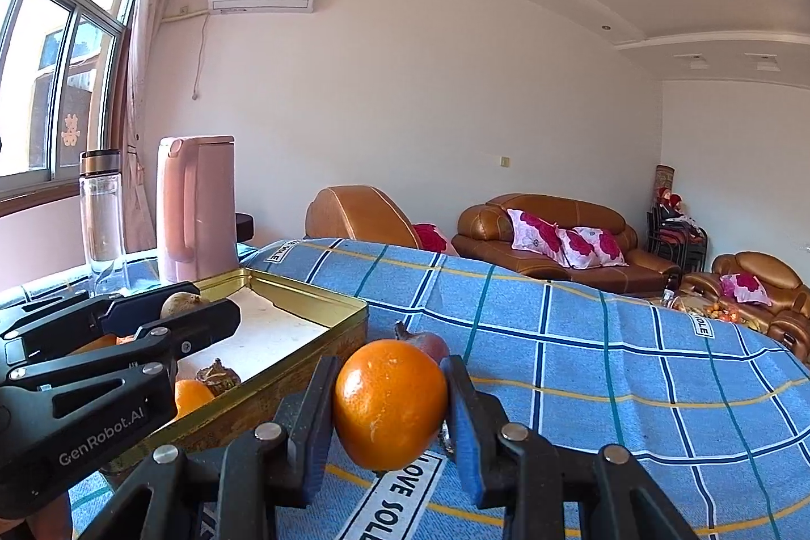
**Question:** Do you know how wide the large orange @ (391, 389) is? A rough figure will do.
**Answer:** around 3 cm

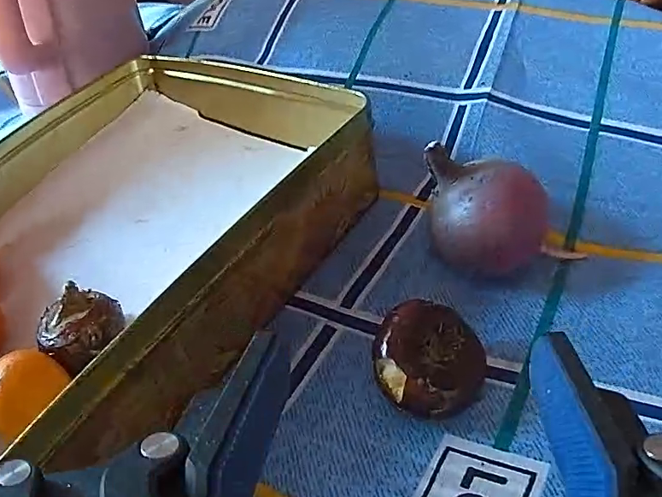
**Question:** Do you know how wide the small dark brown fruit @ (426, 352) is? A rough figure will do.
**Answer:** around 4 cm

